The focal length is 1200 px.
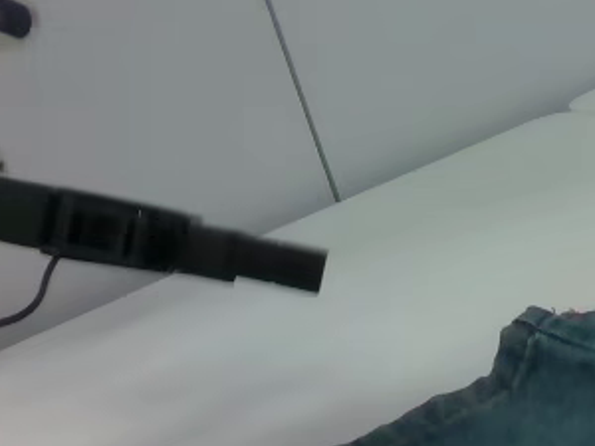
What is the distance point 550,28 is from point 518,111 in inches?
2.88

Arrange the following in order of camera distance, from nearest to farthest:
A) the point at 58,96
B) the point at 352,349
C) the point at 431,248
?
the point at 352,349 → the point at 431,248 → the point at 58,96

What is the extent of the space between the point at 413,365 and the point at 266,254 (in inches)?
4.98

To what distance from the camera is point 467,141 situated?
0.963m

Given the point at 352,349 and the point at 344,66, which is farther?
the point at 344,66

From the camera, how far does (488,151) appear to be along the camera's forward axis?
91.3cm

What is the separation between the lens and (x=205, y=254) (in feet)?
1.598

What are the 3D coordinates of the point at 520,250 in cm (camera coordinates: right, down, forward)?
(12.7, 1.6, 67.9)

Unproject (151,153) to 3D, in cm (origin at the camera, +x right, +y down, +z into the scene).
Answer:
(-10.7, -5.1, 89.1)

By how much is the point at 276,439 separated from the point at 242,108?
39.2 centimetres

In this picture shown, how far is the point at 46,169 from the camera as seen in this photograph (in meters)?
0.871

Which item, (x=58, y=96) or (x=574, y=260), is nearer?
(x=574, y=260)

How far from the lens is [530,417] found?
0.474 metres

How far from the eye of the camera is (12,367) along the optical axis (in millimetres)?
824

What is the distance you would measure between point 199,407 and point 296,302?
12.5 cm

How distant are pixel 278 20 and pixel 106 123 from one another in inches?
5.89

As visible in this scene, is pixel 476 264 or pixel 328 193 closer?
pixel 476 264

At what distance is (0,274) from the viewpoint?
2.944 feet

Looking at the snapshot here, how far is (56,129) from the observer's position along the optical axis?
2.847 ft

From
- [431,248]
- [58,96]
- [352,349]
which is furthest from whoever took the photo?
[58,96]

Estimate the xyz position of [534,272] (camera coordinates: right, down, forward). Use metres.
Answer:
(0.127, 0.027, 0.641)

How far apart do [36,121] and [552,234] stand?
38.4 cm

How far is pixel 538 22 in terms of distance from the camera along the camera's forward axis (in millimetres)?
963
